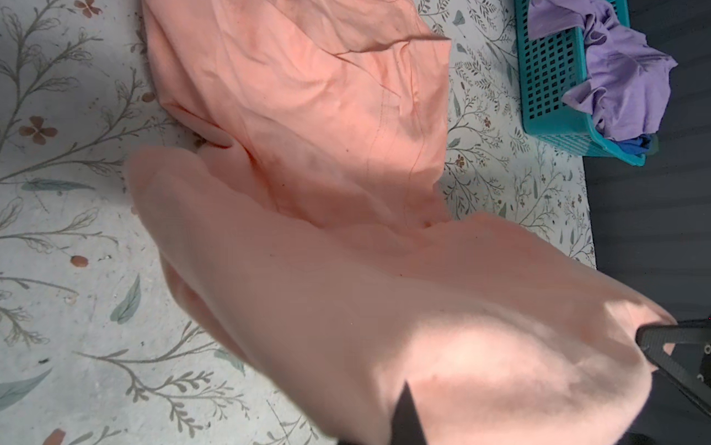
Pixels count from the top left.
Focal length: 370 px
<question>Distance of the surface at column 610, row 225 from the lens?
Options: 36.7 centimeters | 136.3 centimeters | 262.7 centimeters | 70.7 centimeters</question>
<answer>70.7 centimeters</answer>
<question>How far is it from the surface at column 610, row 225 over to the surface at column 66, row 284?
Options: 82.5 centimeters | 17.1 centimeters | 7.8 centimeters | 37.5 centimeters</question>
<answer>82.5 centimeters</answer>
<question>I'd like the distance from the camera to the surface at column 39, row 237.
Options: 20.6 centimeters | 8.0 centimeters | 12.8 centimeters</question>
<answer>20.6 centimeters</answer>
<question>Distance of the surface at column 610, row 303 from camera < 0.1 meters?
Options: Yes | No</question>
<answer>No</answer>
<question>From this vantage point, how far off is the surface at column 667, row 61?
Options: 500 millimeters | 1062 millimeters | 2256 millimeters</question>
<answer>500 millimeters</answer>
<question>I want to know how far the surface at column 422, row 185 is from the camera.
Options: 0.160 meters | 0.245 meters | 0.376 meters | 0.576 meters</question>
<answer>0.376 meters</answer>
